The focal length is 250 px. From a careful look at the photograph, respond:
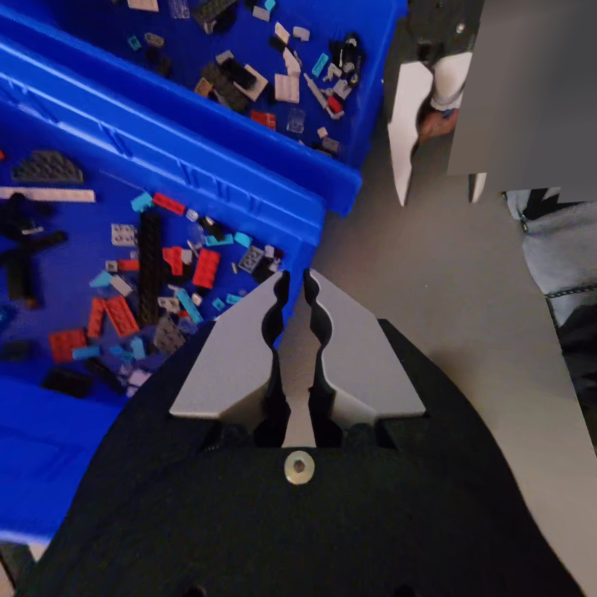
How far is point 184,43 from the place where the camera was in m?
0.231

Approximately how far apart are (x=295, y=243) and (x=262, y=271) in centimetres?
4.6

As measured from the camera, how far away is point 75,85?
12.6 centimetres

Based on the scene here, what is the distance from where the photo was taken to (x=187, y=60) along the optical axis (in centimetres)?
23.1

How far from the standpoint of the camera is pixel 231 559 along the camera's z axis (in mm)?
40

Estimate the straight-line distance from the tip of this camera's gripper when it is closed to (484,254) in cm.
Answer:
27.0

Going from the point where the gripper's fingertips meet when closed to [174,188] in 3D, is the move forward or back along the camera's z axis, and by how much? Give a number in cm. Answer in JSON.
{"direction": "forward", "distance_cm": 4.3}

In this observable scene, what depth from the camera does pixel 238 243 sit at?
23.5 cm

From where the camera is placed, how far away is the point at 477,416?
0.063m

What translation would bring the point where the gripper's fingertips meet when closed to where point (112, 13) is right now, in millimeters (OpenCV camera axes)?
(-163, -234, 67)

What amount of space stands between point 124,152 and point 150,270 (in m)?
0.087

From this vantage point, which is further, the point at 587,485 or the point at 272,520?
the point at 587,485

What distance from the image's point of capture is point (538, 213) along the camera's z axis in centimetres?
27.5

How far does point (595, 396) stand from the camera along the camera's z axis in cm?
30.4

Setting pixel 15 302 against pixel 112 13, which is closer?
pixel 15 302

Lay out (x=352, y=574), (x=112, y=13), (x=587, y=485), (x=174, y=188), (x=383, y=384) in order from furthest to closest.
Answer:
1. (x=587, y=485)
2. (x=112, y=13)
3. (x=174, y=188)
4. (x=383, y=384)
5. (x=352, y=574)

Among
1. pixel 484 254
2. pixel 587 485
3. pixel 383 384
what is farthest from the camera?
pixel 587 485

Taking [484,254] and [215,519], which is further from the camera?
[484,254]

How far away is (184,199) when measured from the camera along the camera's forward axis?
0.685 feet

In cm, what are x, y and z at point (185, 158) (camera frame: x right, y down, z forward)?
(-6.9, -8.5, 15.3)

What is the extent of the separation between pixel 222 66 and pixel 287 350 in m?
0.273

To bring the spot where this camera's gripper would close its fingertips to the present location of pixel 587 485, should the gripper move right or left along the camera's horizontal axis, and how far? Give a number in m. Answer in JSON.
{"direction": "right", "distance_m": 0.373}

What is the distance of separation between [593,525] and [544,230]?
387 millimetres

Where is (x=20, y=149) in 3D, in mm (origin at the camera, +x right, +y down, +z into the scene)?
(-223, -120, 200)

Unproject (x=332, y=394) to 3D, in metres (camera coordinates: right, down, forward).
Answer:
(0.009, 0.027, 0.070)

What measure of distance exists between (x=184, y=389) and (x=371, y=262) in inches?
9.30

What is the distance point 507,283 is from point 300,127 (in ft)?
0.990
